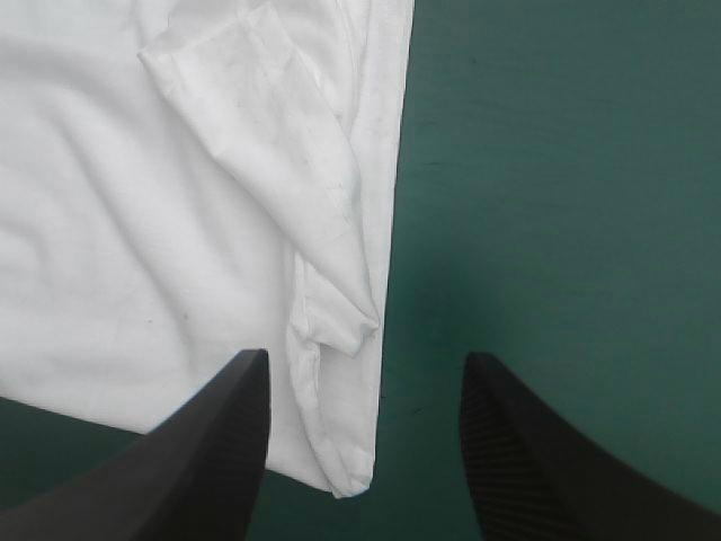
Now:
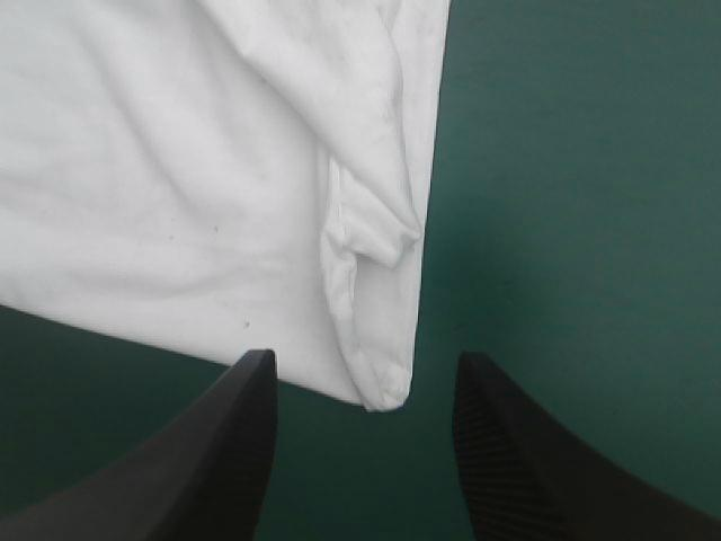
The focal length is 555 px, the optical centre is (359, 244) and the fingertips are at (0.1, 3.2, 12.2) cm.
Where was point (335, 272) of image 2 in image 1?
[300, 362]
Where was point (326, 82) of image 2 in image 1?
[290, 184]
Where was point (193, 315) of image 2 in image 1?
[167, 399]
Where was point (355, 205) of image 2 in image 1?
[318, 297]
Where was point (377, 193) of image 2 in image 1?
[338, 286]
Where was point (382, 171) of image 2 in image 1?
[342, 266]
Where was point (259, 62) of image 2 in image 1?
[229, 163]
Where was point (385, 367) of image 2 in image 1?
[350, 452]
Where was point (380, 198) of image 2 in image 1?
[341, 291]
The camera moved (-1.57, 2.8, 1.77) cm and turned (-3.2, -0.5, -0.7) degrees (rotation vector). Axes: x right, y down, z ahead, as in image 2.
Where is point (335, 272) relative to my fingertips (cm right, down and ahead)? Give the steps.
Match in image 1: (300, 362)
Lens distortion: small
With the camera's turn undone = (300, 362) rotated by (3.2, 0.5, 0.7) degrees = (304, 329)
Parallax in y = 329 - 272 = 57 px
Pixels from centre = 329 - 244 = 85 px
Depth = (focal length · move down - pixels from centre · move ahead) / parallax = (555 · 2.8 - 85 · 1.77) / 57 = (1554 - 150.45) / 57 = 1403.55 / 57 = 24.6 cm
Right of the camera = (x - centre x) · depth / focal length = (335 - 359) · 24.6 / 555 = -1.1 cm
Down from the camera = (y - centre y) · depth / focal length = (272 - 244) · 24.6 / 555 = 1.2 cm
From the fingertips = (right, down, depth) - fingertips = (-1.1, 1.2, 24.6) - (0.1, 3.2, 12.2) = (-1.2, -2.0, 12.4) cm
Would the fingertips close on that exact spot? no
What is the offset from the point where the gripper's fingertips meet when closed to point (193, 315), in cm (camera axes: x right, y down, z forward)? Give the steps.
Match in image 1: (167, 399)
Lens distortion: small
With the camera's turn undone = (167, 399) rotated by (3.2, 0.5, 0.7) degrees = (173, 363)
Parallax in y = 363 - 315 = 48 px
Pixels from centre = 363 - 244 = 119 px
Depth = (focal length · move down - pixels from centre · move ahead) / parallax = (555 · 2.8 - 119 · 1.77) / 48 = (1554 - 210.63) / 48 = 1343.37 / 48 = 28.0 cm
Right of the camera = (x - centre x) · depth / focal length = (193 - 359) · 28.0 / 555 = -8.4 cm
Down from the camera = (y - centre y) · depth / focal length = (315 - 244) · 28.0 / 555 = 3.6 cm
From the fingertips = (right, down, depth) - fingertips = (-8.4, 3.6, 28.0) - (0.1, 3.2, 12.2) = (-8.5, 0.4, 15.8) cm
Would the fingertips close on that exact spot? no
